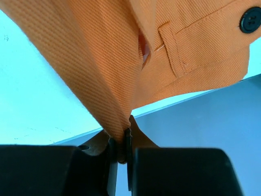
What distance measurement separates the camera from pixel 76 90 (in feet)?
0.275

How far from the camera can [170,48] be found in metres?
0.137

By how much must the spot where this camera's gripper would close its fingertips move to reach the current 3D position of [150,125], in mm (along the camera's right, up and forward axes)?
(36, -22, 95)

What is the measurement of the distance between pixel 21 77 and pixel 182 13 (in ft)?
0.535

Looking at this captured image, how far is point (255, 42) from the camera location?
183 millimetres

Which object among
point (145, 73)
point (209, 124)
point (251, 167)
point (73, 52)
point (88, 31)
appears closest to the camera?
point (73, 52)

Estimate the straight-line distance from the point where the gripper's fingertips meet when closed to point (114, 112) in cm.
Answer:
5.0

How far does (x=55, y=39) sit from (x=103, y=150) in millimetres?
54

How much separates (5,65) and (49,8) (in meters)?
0.121

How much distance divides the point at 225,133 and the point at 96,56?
0.197 m

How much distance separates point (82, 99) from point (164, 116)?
6.89 inches

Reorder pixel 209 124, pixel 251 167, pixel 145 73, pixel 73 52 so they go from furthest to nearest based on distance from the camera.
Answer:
pixel 209 124 > pixel 251 167 > pixel 145 73 > pixel 73 52

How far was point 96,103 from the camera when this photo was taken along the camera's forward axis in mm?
91

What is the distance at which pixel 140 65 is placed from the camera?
0.127m

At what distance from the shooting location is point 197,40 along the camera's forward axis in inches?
5.33

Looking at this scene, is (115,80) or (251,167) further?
(251,167)

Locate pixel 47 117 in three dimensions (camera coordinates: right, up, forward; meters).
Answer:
(-0.106, -0.022, 0.203)

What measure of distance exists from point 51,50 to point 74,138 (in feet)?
0.624

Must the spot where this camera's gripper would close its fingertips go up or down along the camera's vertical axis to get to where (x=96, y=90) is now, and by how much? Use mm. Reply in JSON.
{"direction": "up", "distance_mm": 22}

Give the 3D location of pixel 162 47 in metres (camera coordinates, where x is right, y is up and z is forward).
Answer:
(0.027, 0.045, 0.135)

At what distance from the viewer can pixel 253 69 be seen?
211 millimetres

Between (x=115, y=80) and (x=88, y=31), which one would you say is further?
(x=115, y=80)

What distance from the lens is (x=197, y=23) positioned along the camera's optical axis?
127 mm

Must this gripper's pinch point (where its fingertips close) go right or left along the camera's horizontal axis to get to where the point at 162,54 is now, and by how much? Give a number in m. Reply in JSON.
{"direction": "right", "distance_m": 0.034}

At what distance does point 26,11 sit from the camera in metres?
0.062

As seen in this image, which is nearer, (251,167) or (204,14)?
(204,14)

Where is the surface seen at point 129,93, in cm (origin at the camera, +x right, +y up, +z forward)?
(-0.1, 0.5, 13.1)
